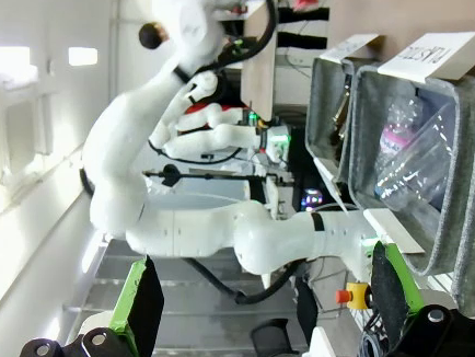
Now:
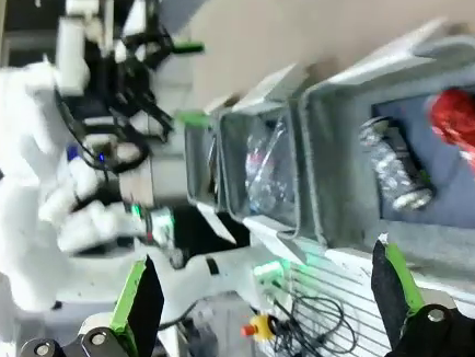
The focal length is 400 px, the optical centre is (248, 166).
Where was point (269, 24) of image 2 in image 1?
out of view
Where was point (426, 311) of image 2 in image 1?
on the gripper
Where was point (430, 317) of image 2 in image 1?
on the gripper
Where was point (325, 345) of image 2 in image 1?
hidden
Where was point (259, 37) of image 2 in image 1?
out of view
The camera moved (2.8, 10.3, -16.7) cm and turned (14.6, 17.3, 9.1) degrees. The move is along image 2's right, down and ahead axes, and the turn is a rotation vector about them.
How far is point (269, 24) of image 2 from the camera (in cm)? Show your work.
In image 1: out of view, so can't triangulate
Depth by eye ≈ 78.9 cm
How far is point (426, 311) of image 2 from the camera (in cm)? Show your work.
In image 1: it moves with the camera, so can't triangulate
Depth by eye ≈ 9.6 cm
